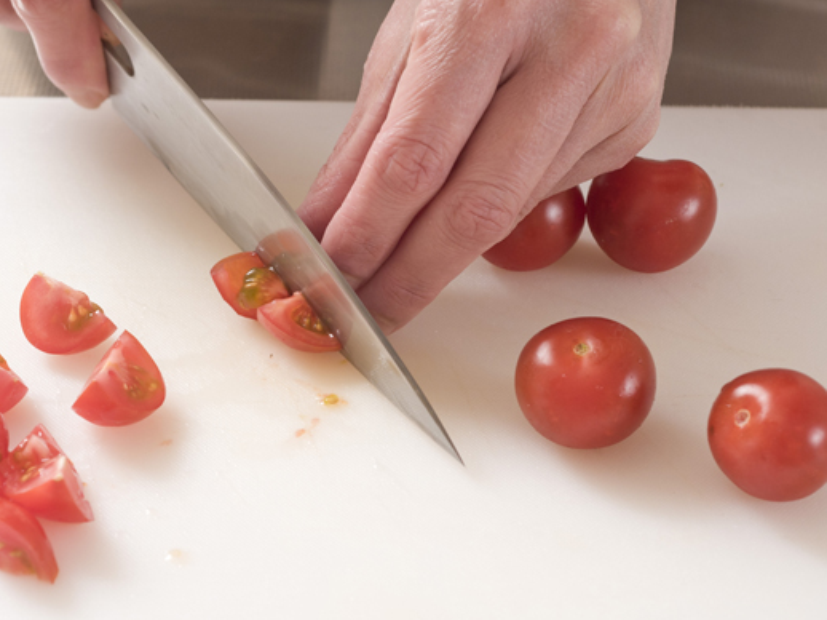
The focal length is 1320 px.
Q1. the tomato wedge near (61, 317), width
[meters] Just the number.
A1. 0.028

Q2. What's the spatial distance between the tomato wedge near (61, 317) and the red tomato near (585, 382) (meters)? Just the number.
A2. 0.158

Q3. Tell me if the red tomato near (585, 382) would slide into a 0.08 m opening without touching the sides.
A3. Yes.

